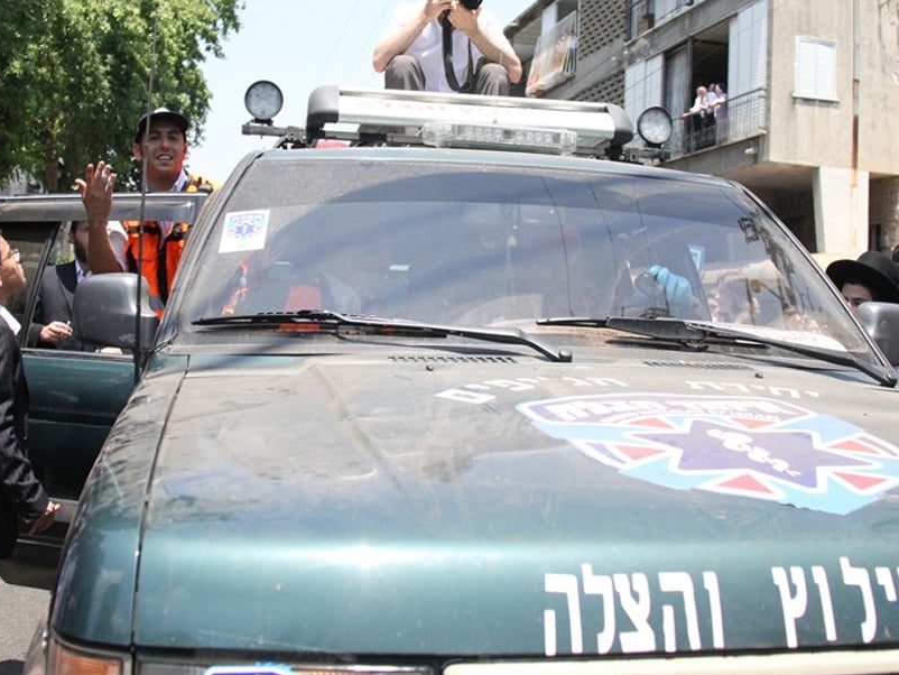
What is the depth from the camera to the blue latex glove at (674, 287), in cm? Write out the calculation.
Edges: (656, 264), (690, 305)
Physical size across the view: about 13.9 cm
Size in the image = sqrt((690 - 656)^2 + (305 - 264)^2) = 53 px
Focal length: about 1100 px
Depth = focal length * physical size / size in the image = 1100 * 13.9 / 53 = 288.5 cm
